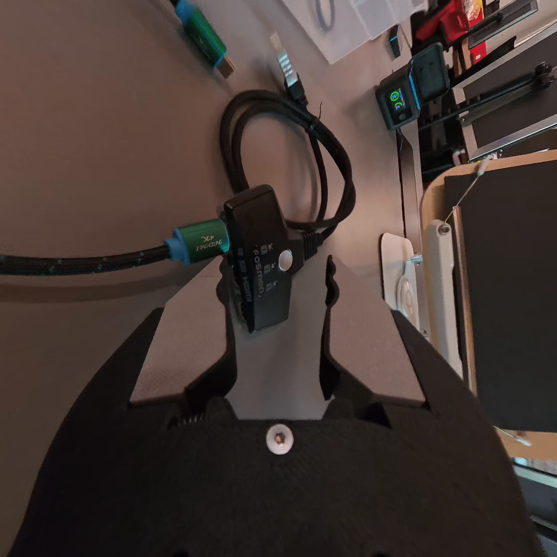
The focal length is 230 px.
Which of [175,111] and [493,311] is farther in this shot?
[493,311]

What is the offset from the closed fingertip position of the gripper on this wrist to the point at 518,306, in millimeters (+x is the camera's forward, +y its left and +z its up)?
(101, -262, -44)

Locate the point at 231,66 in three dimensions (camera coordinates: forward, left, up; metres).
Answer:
(0.166, 0.033, 0.150)

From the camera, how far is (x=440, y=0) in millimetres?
1653

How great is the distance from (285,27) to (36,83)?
0.24 metres

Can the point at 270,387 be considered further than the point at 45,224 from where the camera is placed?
Yes

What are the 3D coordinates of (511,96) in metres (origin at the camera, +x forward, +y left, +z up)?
(0.571, -0.570, 0.445)

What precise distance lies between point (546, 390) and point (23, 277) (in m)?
0.44

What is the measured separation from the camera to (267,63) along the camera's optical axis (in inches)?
8.37

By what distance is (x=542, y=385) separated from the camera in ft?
0.82

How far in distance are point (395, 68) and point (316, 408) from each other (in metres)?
0.66

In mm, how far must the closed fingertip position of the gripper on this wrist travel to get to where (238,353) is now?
75

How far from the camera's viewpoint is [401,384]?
0.07m

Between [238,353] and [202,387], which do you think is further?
[238,353]

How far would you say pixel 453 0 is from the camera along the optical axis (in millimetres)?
1655

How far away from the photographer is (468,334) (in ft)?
0.86

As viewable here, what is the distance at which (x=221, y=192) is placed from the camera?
0.17 metres

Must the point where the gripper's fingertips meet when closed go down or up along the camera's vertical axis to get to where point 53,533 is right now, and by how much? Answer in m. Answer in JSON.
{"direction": "down", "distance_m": 0.058}

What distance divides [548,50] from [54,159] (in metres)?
0.96

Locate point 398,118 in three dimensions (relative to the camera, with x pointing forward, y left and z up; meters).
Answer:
(0.409, -0.209, 0.280)

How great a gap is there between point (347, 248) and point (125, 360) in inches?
10.57

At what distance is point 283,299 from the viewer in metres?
0.17

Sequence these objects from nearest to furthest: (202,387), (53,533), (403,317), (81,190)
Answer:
(53,533) → (202,387) → (403,317) → (81,190)

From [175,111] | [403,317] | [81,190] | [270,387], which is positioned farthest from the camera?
[270,387]

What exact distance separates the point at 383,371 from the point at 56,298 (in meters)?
0.14

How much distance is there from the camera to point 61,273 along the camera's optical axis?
0.09 m

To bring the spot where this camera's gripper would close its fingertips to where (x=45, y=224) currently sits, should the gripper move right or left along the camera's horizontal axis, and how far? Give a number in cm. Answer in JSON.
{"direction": "left", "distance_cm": 10.1}
